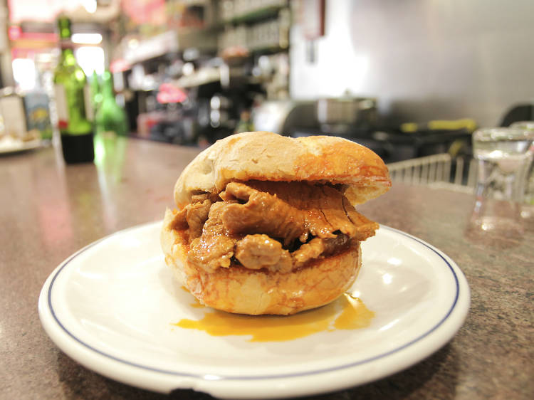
Operator: What is the maximum extent of the sliced meat at (270,225), in meters?
Robot: 0.105 metres
Operator: What would you say the width of the sandwich is, in meters?
Robot: 0.099 metres
Operator: Can you estimate how wide the bread roll at (274,168) actually is, in meters?
Robot: 0.115 metres
